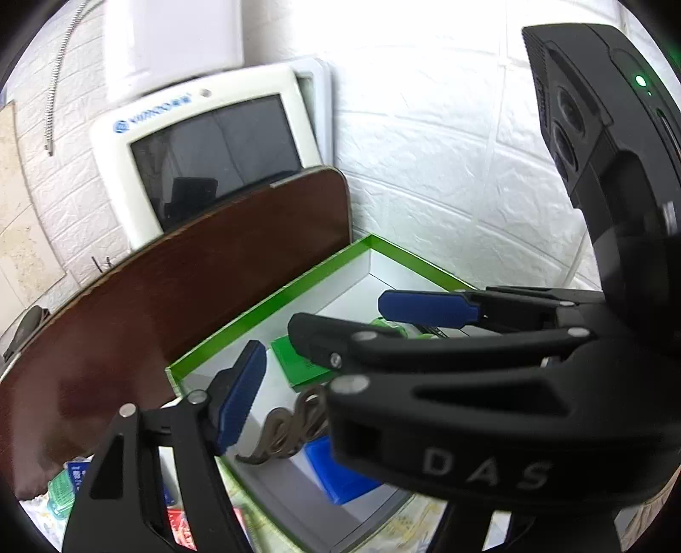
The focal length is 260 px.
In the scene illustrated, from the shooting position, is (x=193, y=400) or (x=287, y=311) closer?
(x=193, y=400)

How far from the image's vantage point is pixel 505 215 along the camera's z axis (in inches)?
7.31

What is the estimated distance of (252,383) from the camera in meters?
0.089

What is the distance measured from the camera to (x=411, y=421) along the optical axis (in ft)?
0.140

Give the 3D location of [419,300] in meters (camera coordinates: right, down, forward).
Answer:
(0.045, 0.012, 0.147)

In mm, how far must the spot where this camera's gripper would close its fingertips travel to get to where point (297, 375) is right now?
126

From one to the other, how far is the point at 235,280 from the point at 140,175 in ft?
0.413

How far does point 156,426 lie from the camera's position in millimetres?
61

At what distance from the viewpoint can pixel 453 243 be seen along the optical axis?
0.241 metres

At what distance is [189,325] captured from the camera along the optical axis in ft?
0.636

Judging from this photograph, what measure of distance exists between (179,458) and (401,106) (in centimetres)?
27.3

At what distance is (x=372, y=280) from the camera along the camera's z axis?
35.2cm

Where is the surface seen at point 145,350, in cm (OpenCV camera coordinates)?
(-16.3, 6.0, 16.6)

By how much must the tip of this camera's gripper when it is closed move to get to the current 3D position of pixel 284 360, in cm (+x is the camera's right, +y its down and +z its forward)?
(-5.6, 4.6, 11.5)

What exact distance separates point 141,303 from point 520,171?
1.011ft

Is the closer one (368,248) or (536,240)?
(536,240)

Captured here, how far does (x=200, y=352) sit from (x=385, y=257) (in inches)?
9.10

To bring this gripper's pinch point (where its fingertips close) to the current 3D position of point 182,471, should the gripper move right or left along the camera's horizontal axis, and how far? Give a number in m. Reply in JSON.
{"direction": "left", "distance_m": 0.039}

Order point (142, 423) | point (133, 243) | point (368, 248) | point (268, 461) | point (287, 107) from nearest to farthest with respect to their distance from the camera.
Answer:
point (142, 423) → point (133, 243) → point (268, 461) → point (287, 107) → point (368, 248)

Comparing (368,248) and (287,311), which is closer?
(287,311)

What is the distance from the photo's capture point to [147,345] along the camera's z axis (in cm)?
16.7

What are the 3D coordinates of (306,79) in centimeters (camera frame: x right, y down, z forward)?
(-3.8, -21.6, 22.0)

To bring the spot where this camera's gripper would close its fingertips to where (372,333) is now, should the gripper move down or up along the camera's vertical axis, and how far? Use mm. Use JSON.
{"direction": "up", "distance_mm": 18}

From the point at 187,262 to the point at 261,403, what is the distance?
0.503ft

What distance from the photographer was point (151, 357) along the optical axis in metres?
0.173

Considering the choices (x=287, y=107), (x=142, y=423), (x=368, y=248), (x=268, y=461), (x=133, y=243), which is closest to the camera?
(x=142, y=423)

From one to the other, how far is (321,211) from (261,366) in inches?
7.28
